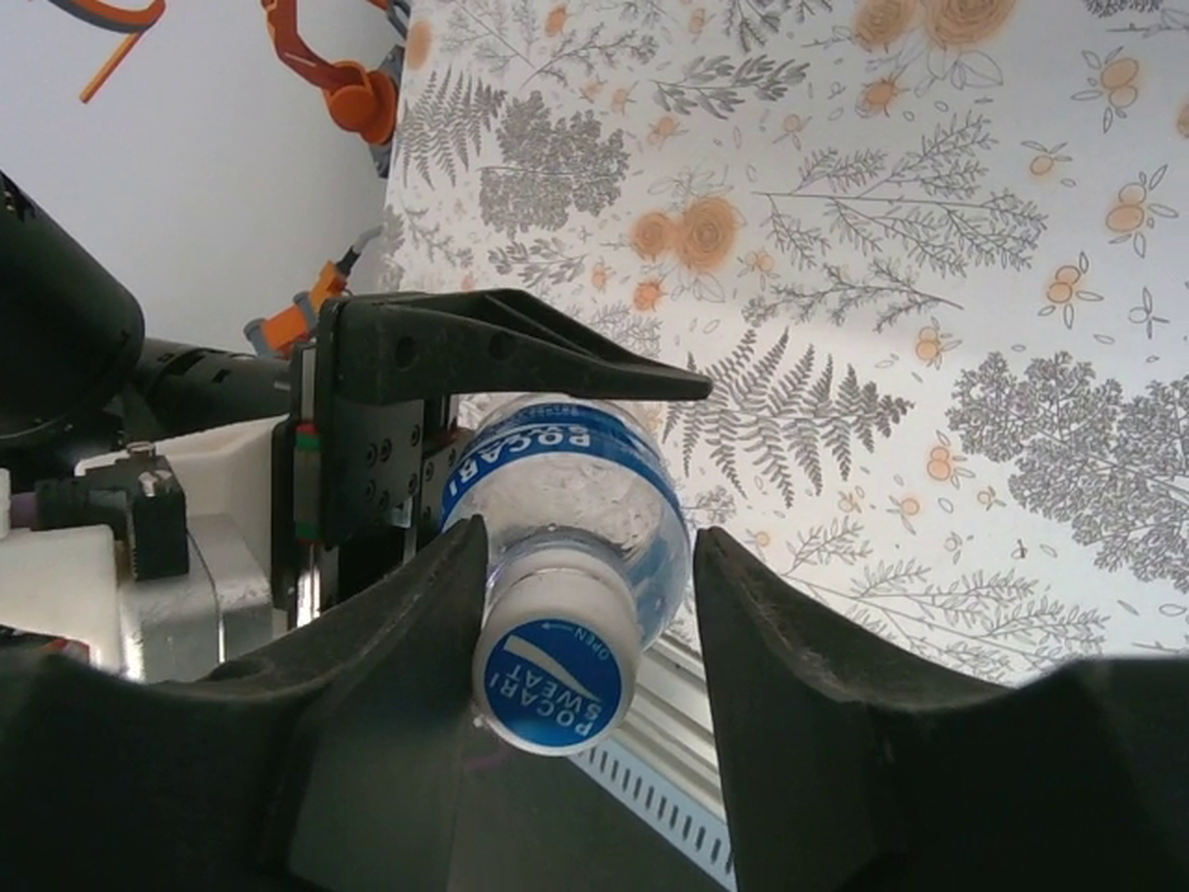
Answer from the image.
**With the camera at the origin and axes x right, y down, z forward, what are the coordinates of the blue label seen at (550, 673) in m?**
[-0.008, 0.040, 0.125]

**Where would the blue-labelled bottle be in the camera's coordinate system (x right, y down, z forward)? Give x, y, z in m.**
[-0.008, 0.007, 0.165]

